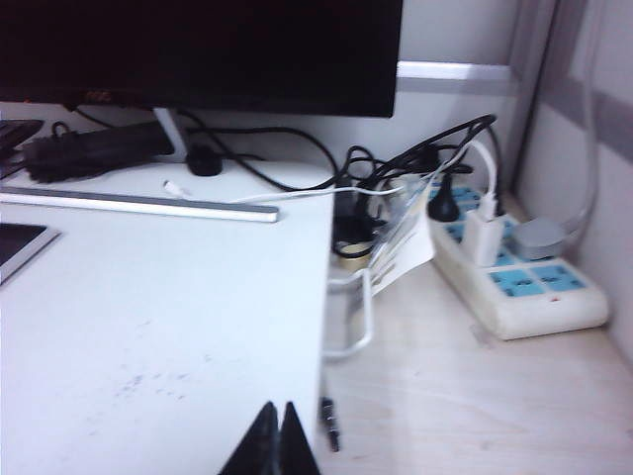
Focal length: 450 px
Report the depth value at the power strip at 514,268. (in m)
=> 0.390
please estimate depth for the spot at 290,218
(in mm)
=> 414
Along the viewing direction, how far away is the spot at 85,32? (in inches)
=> 15.5
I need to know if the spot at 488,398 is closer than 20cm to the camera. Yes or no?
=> no
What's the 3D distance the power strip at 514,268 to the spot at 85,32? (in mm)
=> 425
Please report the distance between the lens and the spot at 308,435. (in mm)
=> 217
